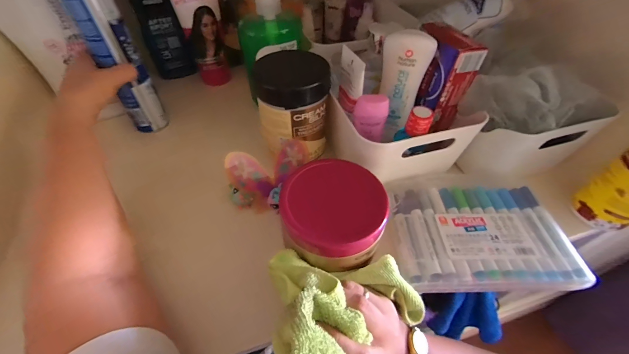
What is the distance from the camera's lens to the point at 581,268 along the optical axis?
0.279m

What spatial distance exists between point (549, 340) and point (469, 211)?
1.079 m

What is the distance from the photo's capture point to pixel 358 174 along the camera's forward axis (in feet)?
0.964

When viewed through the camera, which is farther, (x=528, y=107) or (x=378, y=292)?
(x=528, y=107)

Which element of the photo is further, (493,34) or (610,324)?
(610,324)

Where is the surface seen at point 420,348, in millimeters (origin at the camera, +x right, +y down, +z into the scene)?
(106, 171, 278)

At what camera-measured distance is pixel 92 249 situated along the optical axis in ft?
0.764

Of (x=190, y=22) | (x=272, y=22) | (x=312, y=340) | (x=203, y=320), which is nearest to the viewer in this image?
(x=312, y=340)

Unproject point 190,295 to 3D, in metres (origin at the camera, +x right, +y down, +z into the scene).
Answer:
(-0.166, 0.158, 0.371)

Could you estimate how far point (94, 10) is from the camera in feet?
1.066

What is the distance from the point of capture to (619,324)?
2.688ft

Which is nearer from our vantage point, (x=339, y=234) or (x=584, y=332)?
(x=339, y=234)

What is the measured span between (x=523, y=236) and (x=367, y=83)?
25.7cm

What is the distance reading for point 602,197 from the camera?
31.9 cm

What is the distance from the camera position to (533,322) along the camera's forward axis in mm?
1028

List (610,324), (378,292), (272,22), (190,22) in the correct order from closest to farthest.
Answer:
1. (378,292)
2. (272,22)
3. (190,22)
4. (610,324)

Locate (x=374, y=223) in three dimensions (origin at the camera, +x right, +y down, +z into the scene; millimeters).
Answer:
(59, 46, 274)

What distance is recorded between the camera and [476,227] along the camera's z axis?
1.013 ft

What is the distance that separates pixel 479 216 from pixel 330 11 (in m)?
0.504

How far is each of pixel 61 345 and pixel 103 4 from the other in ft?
1.171

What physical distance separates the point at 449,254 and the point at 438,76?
0.678ft

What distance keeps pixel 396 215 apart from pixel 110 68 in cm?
40.3

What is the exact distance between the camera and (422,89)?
363 millimetres
